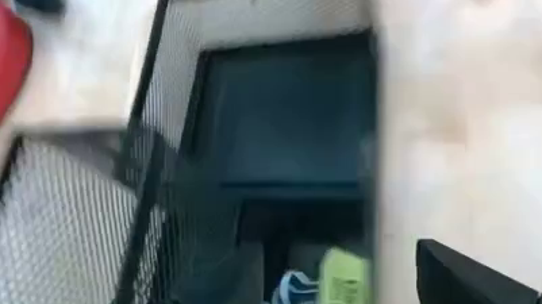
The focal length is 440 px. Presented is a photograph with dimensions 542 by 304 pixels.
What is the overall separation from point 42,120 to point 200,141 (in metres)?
0.120

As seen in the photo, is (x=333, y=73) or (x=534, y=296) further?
(x=333, y=73)

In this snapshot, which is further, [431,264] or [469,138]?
[469,138]

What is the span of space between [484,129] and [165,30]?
158 millimetres

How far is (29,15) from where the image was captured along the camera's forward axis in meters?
0.336

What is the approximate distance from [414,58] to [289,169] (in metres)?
0.084

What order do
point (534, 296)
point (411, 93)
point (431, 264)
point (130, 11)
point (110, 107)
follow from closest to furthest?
1. point (534, 296)
2. point (431, 264)
3. point (411, 93)
4. point (110, 107)
5. point (130, 11)

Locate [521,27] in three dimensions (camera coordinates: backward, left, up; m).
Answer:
(-0.206, -0.120, 0.060)

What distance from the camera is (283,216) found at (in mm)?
194

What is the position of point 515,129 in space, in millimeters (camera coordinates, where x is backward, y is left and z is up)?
(-186, -107, 10)

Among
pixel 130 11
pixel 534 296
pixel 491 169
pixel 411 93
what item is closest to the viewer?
pixel 534 296

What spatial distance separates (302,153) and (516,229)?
100mm

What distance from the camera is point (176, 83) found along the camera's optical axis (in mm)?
234

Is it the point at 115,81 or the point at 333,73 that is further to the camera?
the point at 115,81

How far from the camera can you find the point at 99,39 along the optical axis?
301 millimetres

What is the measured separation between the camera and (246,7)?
0.712ft

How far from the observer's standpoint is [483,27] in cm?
21.2

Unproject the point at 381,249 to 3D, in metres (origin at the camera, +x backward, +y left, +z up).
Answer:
(-0.184, -0.048, -0.042)

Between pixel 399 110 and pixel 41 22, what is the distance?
26.8 cm

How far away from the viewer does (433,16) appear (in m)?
0.224

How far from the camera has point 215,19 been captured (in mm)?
227

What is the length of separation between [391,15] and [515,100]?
0.079m

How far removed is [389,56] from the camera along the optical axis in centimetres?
22.3
